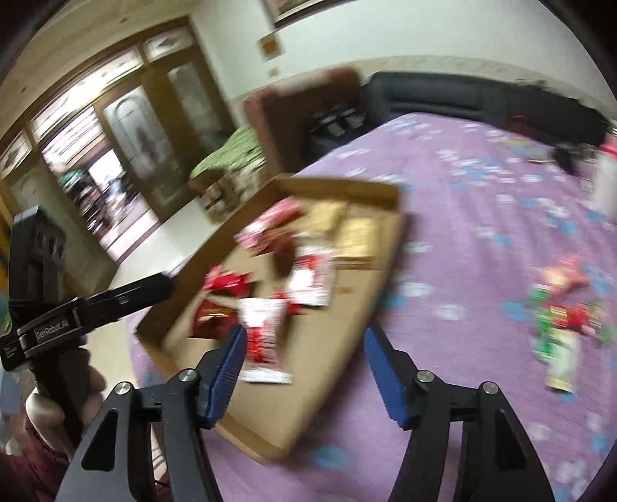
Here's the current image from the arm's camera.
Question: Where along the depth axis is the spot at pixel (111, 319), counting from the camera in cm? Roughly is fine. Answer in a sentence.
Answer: I'd say 17 centimetres.

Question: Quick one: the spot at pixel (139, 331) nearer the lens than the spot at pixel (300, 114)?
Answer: yes

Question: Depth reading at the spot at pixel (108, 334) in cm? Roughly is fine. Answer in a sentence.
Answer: That's 149 centimetres.

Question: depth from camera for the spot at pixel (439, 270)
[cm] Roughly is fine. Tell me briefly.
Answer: Depth: 21 centimetres.

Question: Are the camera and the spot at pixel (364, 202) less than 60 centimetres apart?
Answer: yes

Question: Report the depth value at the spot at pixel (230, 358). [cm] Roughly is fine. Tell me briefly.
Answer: 9 centimetres.

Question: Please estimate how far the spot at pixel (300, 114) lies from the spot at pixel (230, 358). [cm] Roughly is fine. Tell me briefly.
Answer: About 147 centimetres, straight-line.

